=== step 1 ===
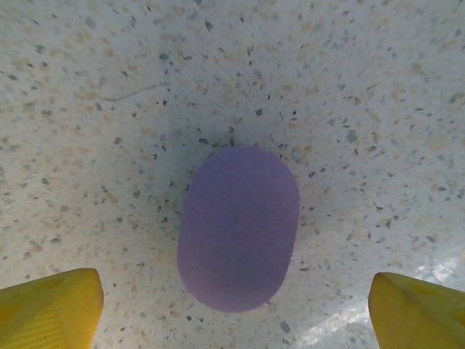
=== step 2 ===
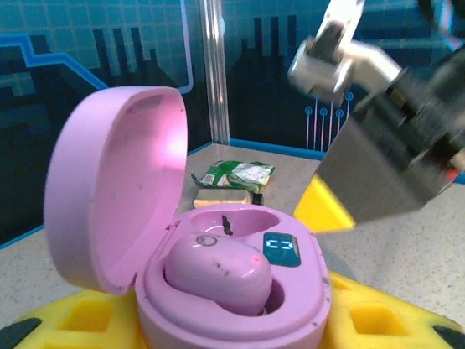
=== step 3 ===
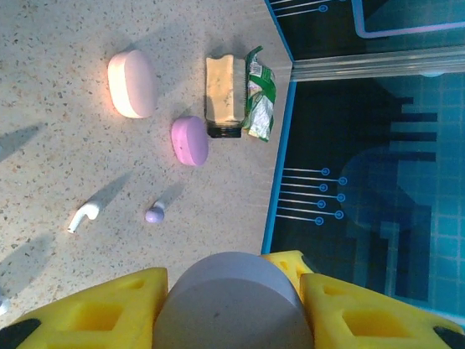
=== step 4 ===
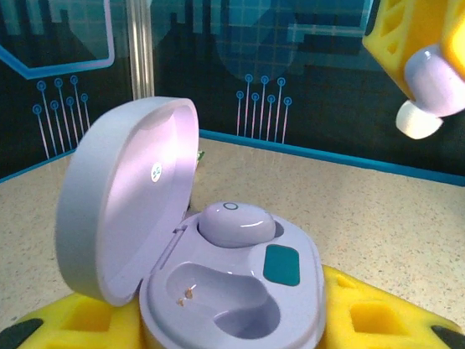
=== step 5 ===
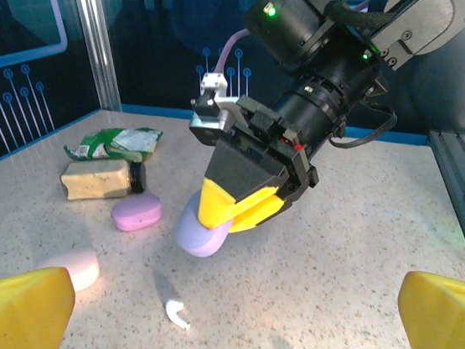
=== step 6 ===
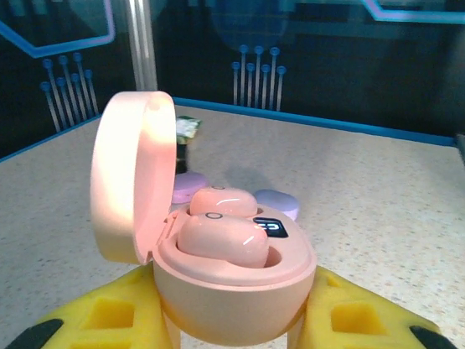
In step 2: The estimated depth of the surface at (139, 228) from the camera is 8.2 cm.
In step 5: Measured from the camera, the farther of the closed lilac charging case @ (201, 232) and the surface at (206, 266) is the surface at (206, 266).
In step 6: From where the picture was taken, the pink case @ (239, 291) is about 6.1 cm away.
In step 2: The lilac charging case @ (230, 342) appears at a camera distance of 5.1 cm.
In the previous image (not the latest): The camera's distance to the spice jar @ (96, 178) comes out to 43.0 cm.
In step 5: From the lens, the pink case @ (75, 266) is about 31.1 cm away.
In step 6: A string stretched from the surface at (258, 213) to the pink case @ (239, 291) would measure 3.8 cm.
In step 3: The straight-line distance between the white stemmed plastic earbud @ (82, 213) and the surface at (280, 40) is 55.6 cm.
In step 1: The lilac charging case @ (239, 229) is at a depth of 11.3 cm.
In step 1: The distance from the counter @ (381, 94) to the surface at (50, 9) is 14.1 cm.
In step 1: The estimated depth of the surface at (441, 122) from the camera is 13.2 cm.
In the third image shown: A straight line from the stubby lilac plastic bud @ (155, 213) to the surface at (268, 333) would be 28.2 cm long.
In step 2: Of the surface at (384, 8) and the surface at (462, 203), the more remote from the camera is the surface at (384, 8).
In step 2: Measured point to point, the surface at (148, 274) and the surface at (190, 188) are 57.3 cm apart.
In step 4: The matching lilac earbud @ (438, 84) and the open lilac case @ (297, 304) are 7.2 cm apart.
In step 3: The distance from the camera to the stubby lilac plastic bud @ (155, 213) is 33.7 cm.
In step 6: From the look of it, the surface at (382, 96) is 66.8 cm from the camera.
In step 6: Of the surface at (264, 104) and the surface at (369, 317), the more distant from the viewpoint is the surface at (264, 104).
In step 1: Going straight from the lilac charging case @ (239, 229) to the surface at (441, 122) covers 9.4 cm.
